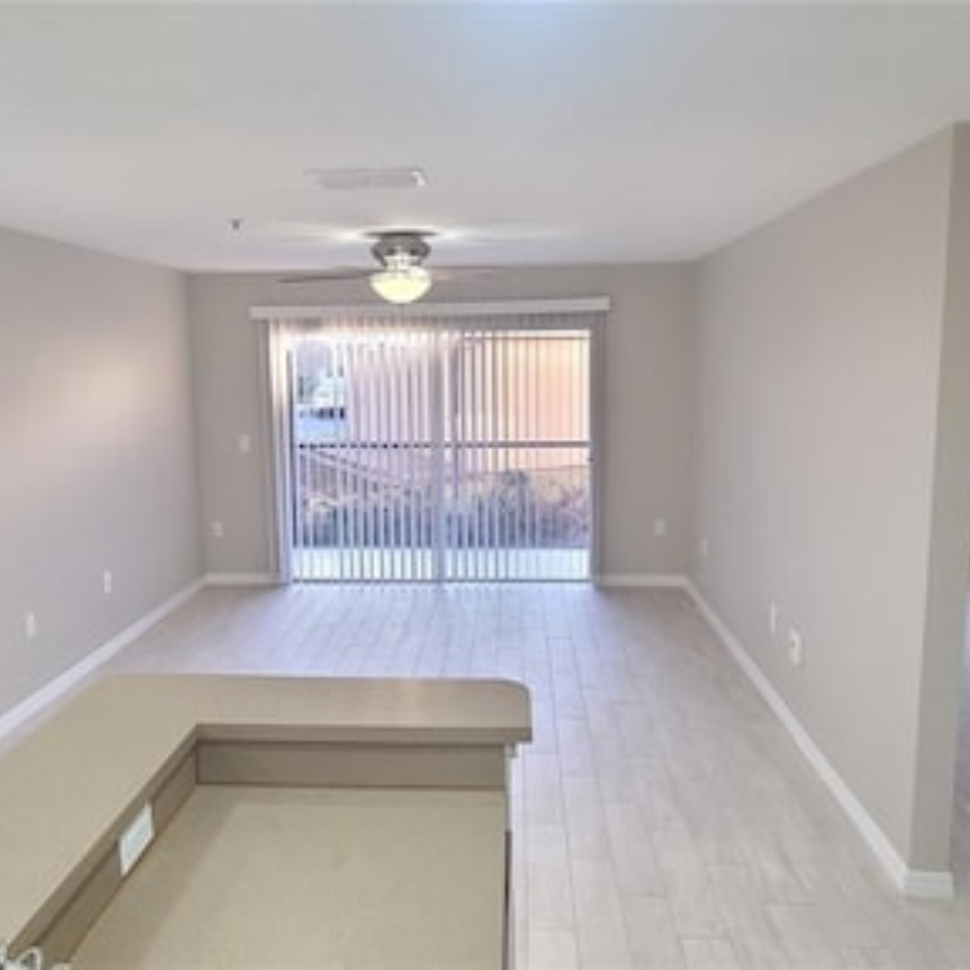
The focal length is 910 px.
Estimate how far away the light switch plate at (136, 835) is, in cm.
148.7
